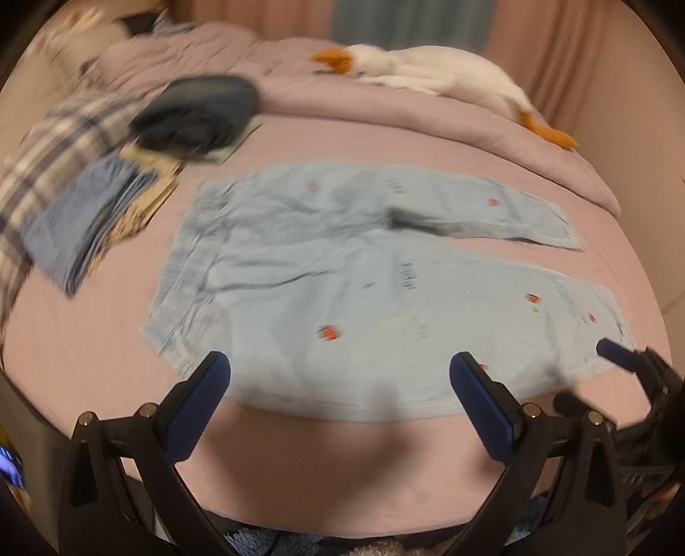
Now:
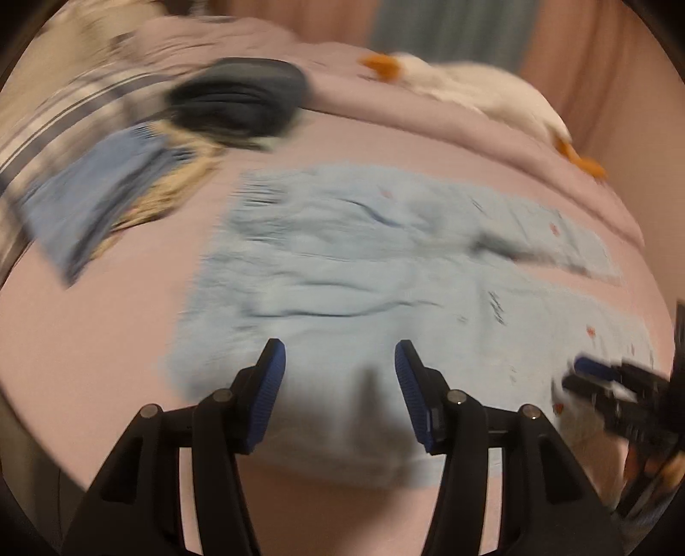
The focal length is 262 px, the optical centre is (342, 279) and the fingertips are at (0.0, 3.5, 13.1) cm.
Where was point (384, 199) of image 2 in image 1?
[308, 191]
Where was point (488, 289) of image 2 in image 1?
[399, 260]
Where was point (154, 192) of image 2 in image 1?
[130, 213]
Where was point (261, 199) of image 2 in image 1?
[210, 207]
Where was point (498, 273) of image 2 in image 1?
[415, 246]
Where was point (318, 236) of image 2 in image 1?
[251, 228]
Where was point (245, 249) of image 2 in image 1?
[198, 245]
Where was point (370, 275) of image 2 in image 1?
[290, 254]
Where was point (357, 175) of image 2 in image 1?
[291, 173]
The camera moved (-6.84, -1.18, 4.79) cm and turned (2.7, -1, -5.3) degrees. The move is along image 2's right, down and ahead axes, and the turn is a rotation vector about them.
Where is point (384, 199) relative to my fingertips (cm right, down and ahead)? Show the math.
Match in image 1: (308, 191)
Lens distortion: small
Without the rotation = (308, 191) rotated by (-2.7, 1, 5.3) degrees = (321, 202)
Disparity in x = 321 - 384 = -63 px
Pixels from centre = 321 - 342 = -21 px
Depth = (focal length · move right - pixels from centre · move ahead) / disparity = (262 · (-6.84) - (-21) · 4.79) / (-63) = (-1792.08 - (-100.59)) / (-63) = -1691.49 / (-63) = 26.8 cm
Right of the camera ≈ 4.5 cm
Down from the camera ≈ -8.6 cm
Offset = (right, down, depth) - fingertips = (4.5, -8.6, 26.8) - (0.0, 3.5, 13.1) = (4.5, -12.1, 13.7) cm
Between the fingers? no
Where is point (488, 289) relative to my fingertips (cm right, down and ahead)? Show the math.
Match in image 1: (399, 260)
Lens distortion: too large to triangulate
Estimated depth ≈ 20.8 cm
Right of the camera ≈ 13.1 cm
Down from the camera ≈ 0.9 cm
Offset = (right, down, depth) - fingertips = (13.1, 0.9, 20.8) - (0.0, 3.5, 13.1) = (13.1, -2.6, 7.7) cm
Between the fingers? no
